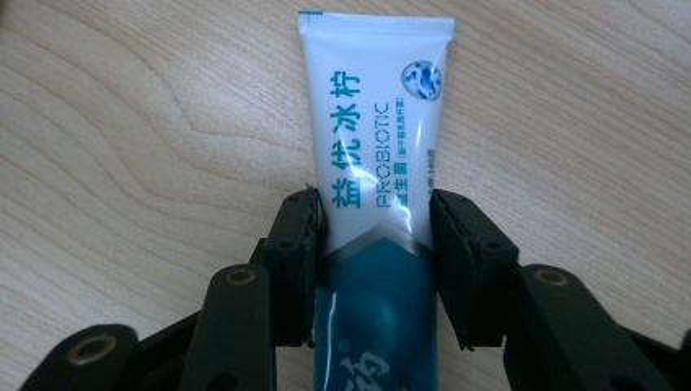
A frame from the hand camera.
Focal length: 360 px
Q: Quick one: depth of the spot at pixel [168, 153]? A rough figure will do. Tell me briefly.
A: Somewhere near 11 cm.
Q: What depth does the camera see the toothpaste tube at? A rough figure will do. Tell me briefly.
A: Estimated at 9 cm.
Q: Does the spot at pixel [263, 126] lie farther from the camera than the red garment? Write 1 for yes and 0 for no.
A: I can't tell, because I don't see any red garment.
